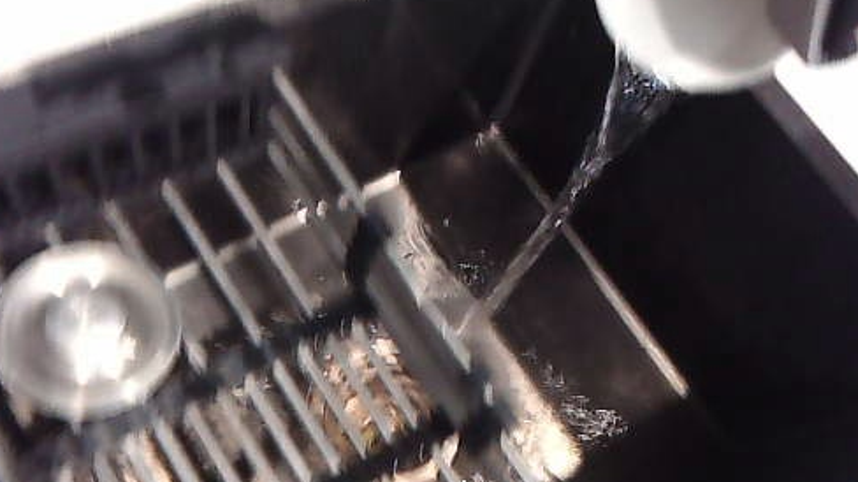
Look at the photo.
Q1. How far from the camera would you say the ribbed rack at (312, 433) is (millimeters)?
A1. 404

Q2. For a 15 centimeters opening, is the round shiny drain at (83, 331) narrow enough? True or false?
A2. True

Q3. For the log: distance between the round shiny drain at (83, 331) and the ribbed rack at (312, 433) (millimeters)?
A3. 120

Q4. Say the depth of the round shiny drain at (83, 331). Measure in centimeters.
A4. 38.1

